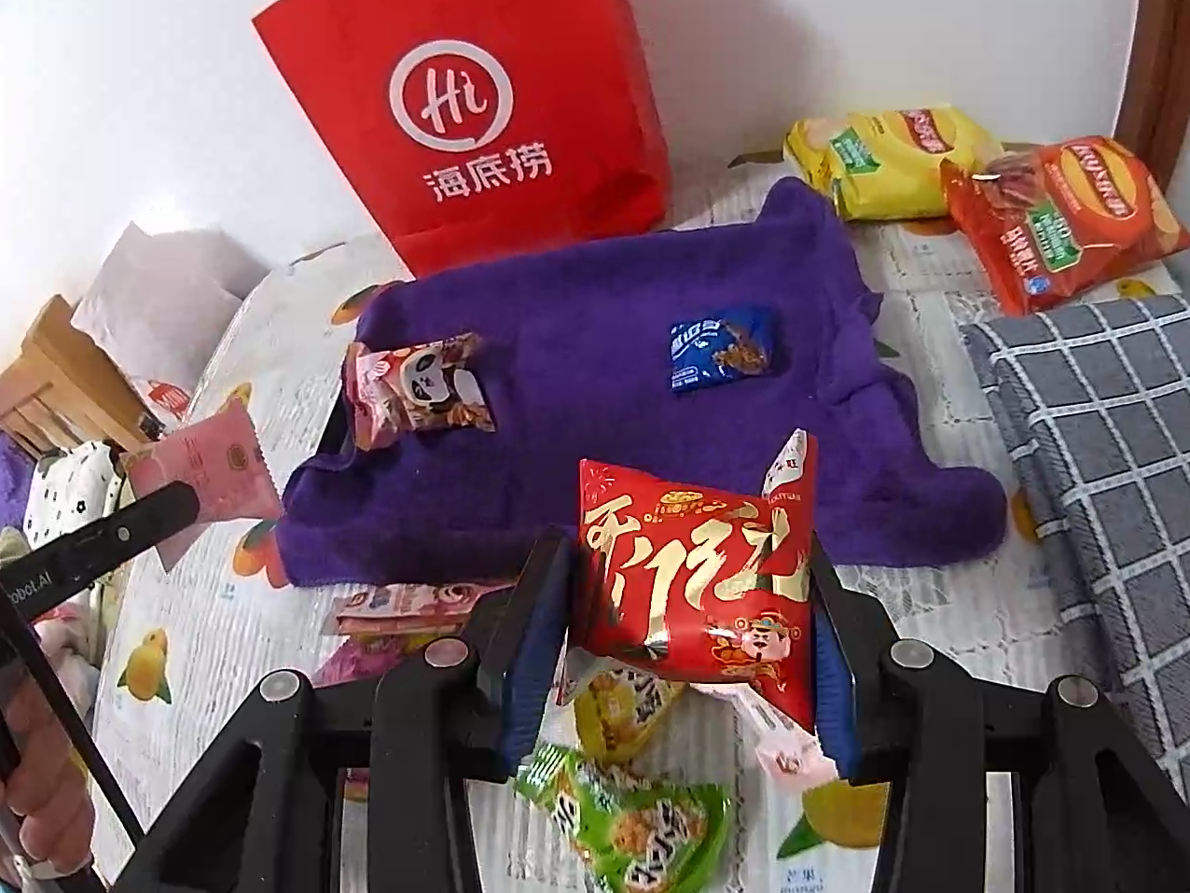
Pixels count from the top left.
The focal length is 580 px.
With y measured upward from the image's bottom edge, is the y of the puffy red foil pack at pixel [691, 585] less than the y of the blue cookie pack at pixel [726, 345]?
Yes.
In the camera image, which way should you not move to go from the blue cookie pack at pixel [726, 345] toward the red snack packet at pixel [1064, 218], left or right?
Left.
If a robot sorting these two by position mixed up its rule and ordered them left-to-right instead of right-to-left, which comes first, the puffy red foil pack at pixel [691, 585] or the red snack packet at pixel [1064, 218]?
The puffy red foil pack.
